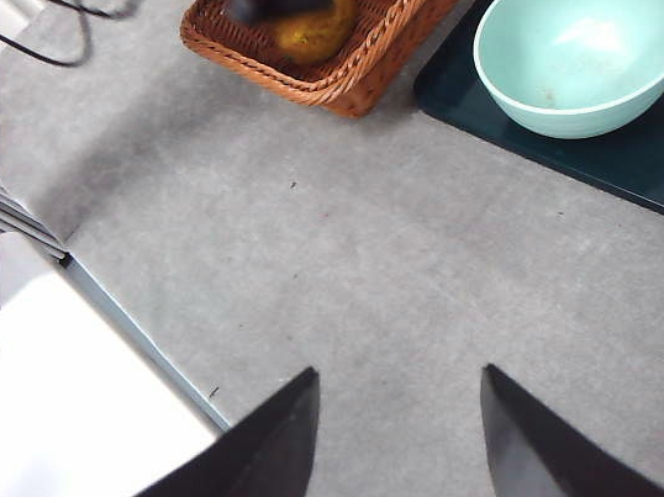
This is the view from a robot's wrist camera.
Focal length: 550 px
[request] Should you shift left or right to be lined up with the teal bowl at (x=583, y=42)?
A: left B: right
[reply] B
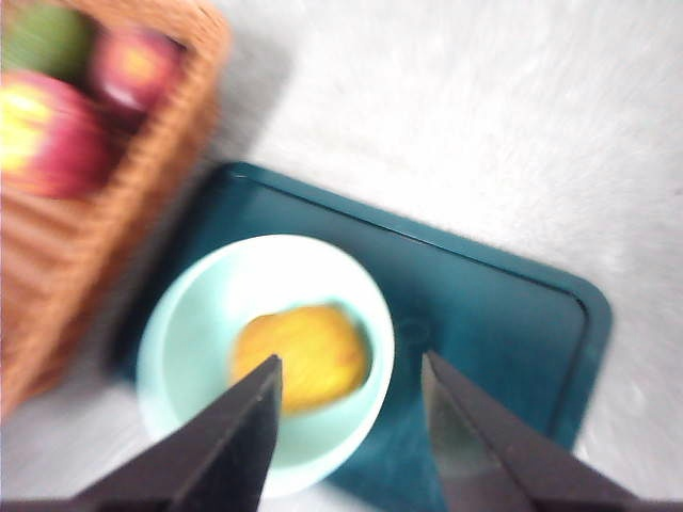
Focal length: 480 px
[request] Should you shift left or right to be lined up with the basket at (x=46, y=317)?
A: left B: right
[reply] A
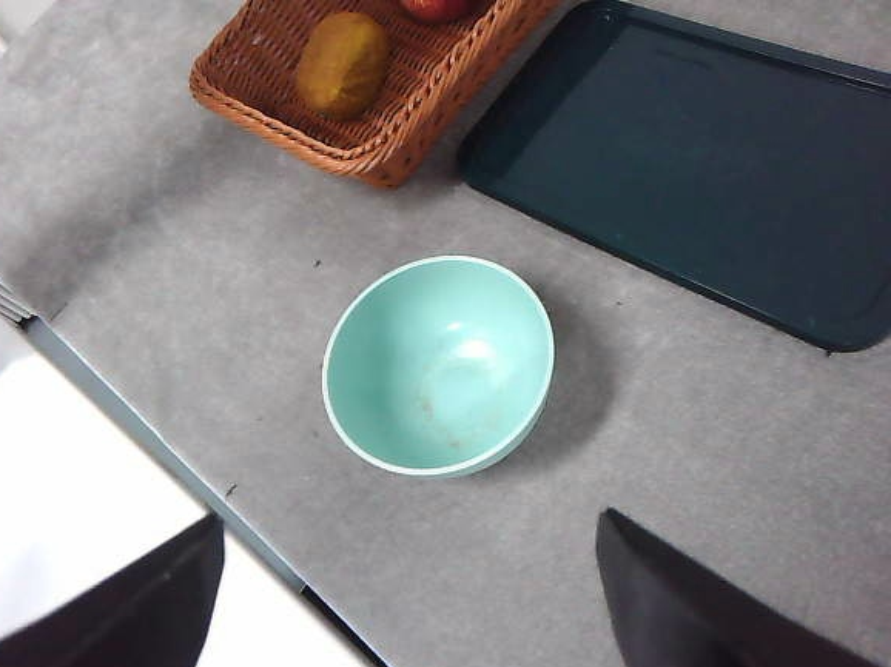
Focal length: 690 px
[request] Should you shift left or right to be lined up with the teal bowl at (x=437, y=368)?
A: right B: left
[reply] A
